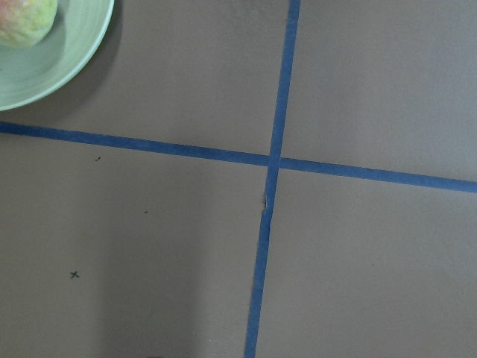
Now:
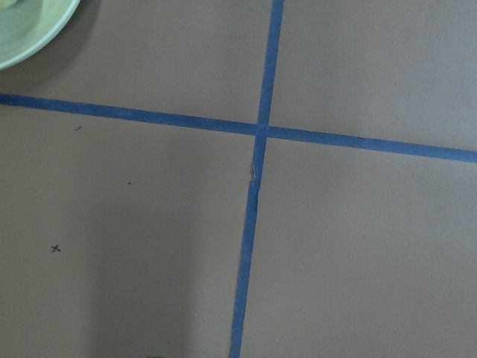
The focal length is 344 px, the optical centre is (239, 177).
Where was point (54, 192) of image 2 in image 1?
[73, 219]
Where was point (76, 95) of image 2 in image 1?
[96, 127]
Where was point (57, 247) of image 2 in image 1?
[75, 273]
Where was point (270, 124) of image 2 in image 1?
[282, 155]
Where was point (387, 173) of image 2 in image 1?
[395, 203]
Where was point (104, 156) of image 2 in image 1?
[122, 185]
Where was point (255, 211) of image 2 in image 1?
[267, 239]
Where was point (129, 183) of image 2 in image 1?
[146, 211]
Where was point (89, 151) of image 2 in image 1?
[108, 180]
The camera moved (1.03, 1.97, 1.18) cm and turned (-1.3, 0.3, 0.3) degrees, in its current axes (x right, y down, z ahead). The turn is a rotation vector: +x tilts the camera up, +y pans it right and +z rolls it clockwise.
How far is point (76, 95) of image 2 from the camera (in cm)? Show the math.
In image 1: (96, 127)
Lens distortion: small
Corrected for the turn = (96, 127) rotated by (1.3, -0.3, -0.3) degrees = (93, 120)
Disparity in y = 120 - 95 = 25 px
Pixels from centre = 120 - 177 = -57 px
Depth = (focal length · move down - pixels from centre · move ahead) / disparity = (344 · 1.97 - (-57) · 1.18) / 25 = (677.68 - (-67.26)) / 25 = 744.94 / 25 = 29.8 cm
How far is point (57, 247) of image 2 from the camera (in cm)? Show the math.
In image 1: (75, 273)
Lens distortion: small
Corrected for the turn = (75, 273) rotated by (1.3, -0.3, -0.3) degrees = (74, 266)
Disparity in y = 266 - 247 = 19 px
Pixels from centre = 266 - 177 = 89 px
Depth = (focal length · move down - pixels from centre · move ahead) / disparity = (344 · 1.97 - 89 · 1.18) / 19 = (677.68 - 105.02) / 19 = 572.66 / 19 = 30.1 cm
